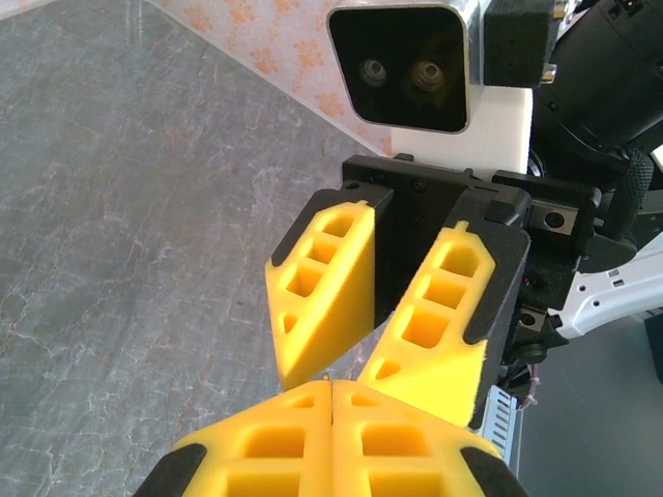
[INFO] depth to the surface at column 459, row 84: 0.118 m
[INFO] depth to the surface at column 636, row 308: 0.370 m
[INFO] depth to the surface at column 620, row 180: 0.184 m
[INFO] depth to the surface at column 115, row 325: 0.398 m
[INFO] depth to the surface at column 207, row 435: 0.067 m
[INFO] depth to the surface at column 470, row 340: 0.100 m
